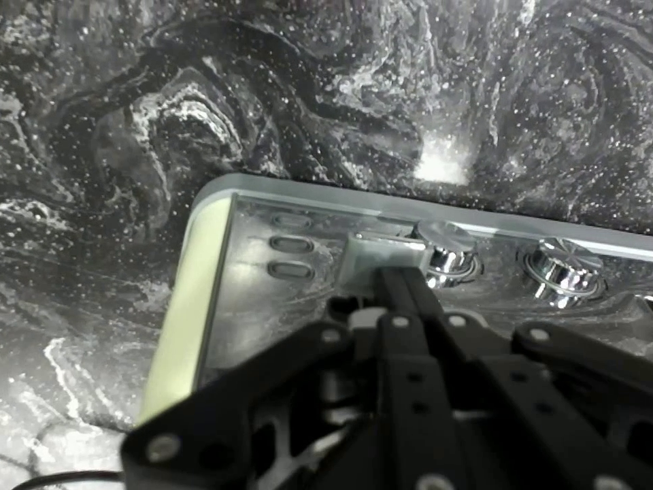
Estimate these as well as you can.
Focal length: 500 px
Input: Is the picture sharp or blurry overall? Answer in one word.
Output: Blurry
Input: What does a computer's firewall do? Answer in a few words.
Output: Filters network traffic
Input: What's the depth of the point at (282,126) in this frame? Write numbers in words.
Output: Twenty-four centimetres
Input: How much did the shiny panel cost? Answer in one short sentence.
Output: I can't tell the panel's price from a photo.
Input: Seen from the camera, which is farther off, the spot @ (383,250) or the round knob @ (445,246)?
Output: The round knob
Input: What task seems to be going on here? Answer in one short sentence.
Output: A black gripper seems to be handling a small squarish part on a shiny panel.
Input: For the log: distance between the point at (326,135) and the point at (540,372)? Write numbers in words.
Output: Sixteen centimetres
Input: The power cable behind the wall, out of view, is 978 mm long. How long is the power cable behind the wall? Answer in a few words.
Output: 978 mm
